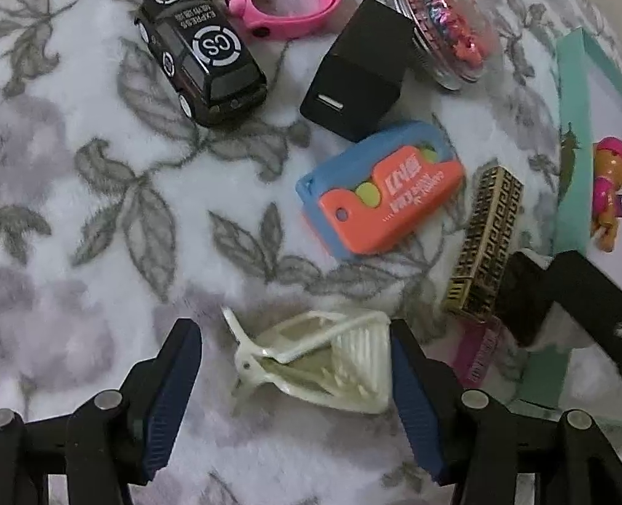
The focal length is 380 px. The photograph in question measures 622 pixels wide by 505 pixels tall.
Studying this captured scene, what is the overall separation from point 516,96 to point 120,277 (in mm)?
250

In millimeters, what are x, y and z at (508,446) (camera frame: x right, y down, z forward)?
(40, 40, 62)

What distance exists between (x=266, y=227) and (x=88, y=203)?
0.07m

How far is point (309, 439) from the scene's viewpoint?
0.15 metres

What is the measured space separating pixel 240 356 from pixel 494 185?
5.70 inches

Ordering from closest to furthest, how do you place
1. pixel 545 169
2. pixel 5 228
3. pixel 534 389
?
pixel 5 228 < pixel 534 389 < pixel 545 169

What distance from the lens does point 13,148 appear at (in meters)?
0.12

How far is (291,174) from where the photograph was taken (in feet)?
0.51

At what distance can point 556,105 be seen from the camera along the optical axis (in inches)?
8.89

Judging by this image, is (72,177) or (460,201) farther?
(460,201)

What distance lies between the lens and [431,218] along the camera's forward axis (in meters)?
0.17

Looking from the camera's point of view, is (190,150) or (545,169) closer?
(190,150)

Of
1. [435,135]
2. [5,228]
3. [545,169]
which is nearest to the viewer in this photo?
[5,228]

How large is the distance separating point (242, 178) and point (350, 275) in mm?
60

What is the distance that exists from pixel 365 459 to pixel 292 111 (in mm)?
160

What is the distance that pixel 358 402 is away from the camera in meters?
0.13

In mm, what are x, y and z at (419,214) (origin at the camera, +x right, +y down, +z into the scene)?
(45, -15, 151)

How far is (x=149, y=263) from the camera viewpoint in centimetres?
13.3

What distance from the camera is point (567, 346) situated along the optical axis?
118mm

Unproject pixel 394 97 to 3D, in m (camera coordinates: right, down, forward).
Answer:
(0.031, -0.056, 0.129)

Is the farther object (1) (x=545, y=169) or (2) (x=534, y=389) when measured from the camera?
(1) (x=545, y=169)

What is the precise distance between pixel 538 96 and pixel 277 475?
0.28 metres

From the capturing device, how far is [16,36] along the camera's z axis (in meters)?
0.12
